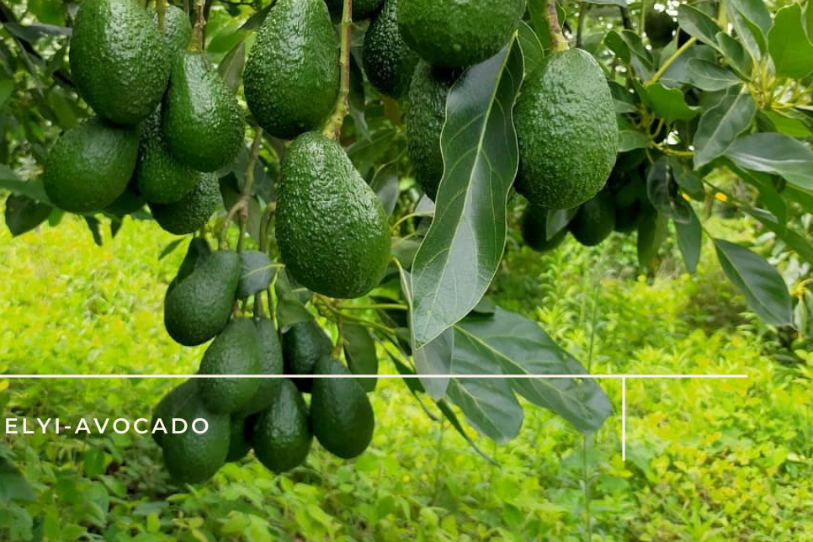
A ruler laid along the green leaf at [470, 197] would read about 17.4 centimetres.
